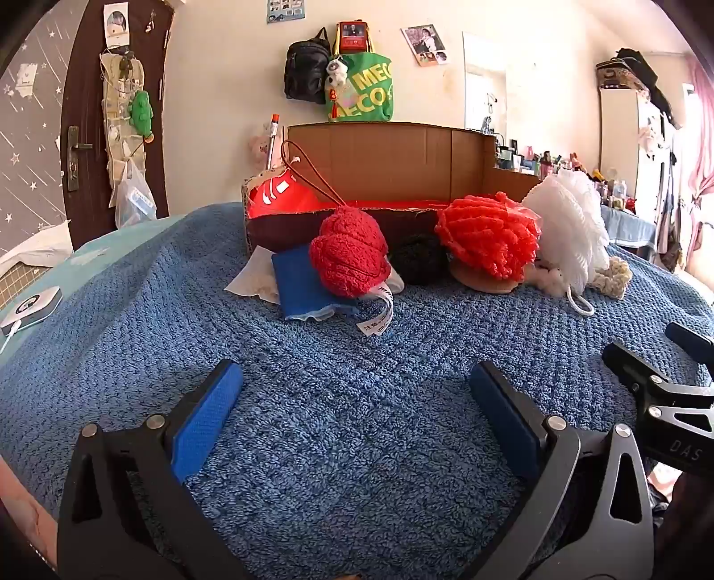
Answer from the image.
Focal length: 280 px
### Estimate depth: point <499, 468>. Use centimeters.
6.4 centimeters

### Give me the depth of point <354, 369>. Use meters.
0.111 meters

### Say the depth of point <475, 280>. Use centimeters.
17.3 centimeters

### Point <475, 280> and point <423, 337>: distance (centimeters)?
7.0 centimeters

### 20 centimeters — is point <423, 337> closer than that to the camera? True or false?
True

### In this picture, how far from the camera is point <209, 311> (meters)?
0.148 meters

